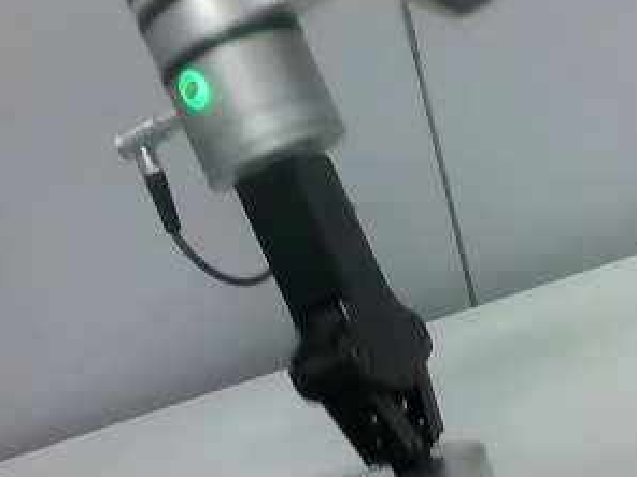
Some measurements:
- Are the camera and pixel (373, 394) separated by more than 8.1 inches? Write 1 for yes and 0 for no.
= 1
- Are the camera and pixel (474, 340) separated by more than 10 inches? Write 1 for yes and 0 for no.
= 1
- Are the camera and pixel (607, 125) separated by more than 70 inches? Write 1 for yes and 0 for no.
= 0
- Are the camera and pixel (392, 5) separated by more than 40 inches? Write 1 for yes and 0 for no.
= 0
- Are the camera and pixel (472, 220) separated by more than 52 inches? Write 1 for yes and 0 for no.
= 0
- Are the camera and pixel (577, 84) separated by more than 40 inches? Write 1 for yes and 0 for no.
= 0
